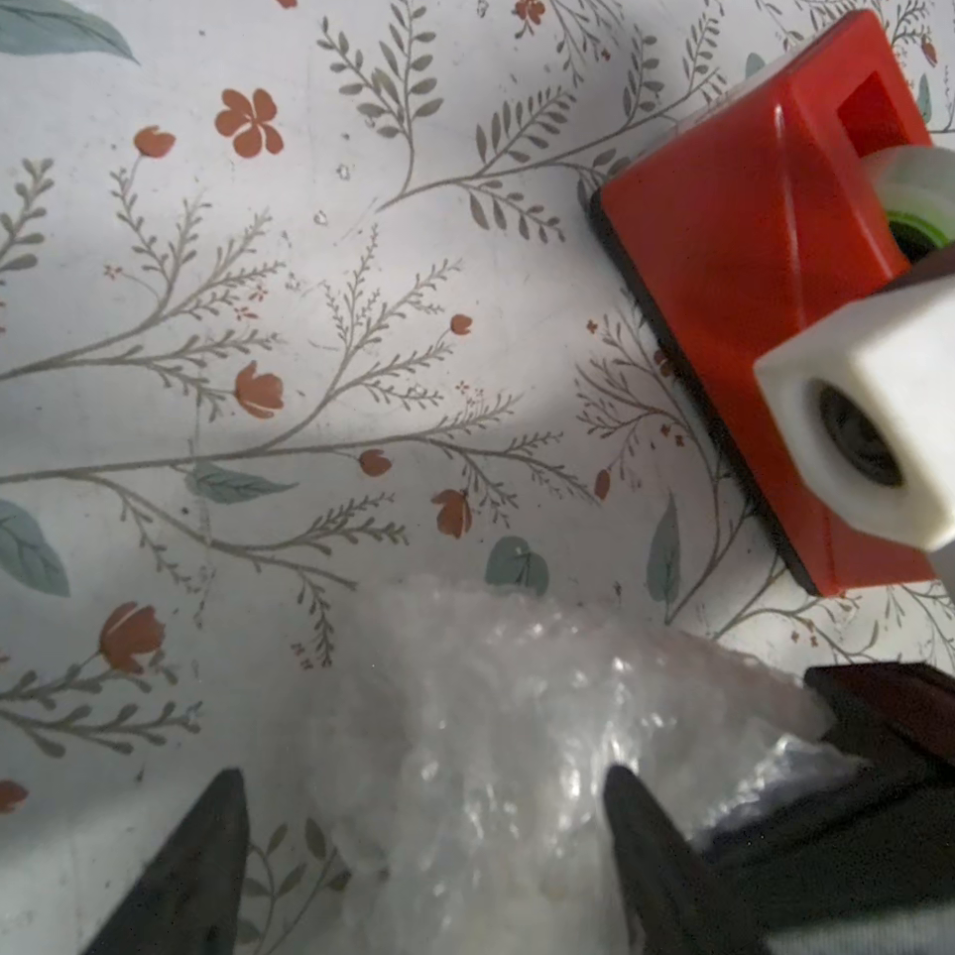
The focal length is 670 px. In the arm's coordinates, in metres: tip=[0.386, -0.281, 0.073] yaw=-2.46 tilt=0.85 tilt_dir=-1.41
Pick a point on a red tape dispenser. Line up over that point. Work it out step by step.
Red tape dispenser: pixel (766, 295)
Going straight down, the gripper lands at: (293, 736)
Offset right in the image ≈ 0.114 m
Offset up in the image ≈ 0.101 m
Image right, in the arm's axes = (cos(yaw), sin(yaw)) = (cos(-2.46), sin(-2.46)) = (-0.777, -0.630)
Image up, in the arm's axes = (-sin(yaw), cos(yaw)) = (0.630, -0.777)
Move = offset right · image right + offset up · image up = 0.114 · (-0.777, -0.630) + 0.101 · (0.630, -0.777) = (-0.025, -0.150) m
Goal = tip + move = (0.386, -0.281) + (-0.025, -0.150) = (0.361, -0.431) m
Length of the move = √((-0.025)² + (-0.150)²) = 0.152 m
Lined up already (within 0.02 m)? 0.152 ≥ 0.02, so no
